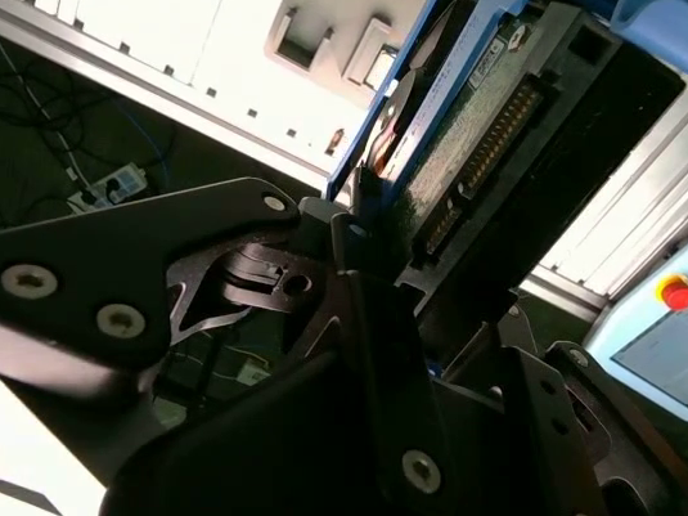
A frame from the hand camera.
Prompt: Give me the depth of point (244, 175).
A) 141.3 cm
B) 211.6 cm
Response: A) 141.3 cm

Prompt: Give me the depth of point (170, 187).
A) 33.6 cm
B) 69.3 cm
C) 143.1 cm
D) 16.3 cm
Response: C) 143.1 cm

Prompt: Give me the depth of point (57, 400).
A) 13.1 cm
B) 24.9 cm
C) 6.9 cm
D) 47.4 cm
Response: C) 6.9 cm

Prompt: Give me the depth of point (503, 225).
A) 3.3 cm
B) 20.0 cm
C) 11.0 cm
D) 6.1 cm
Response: C) 11.0 cm

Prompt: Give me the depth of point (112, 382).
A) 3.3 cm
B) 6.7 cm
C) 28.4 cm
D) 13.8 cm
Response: B) 6.7 cm

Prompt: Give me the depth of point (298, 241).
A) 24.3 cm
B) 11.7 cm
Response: B) 11.7 cm

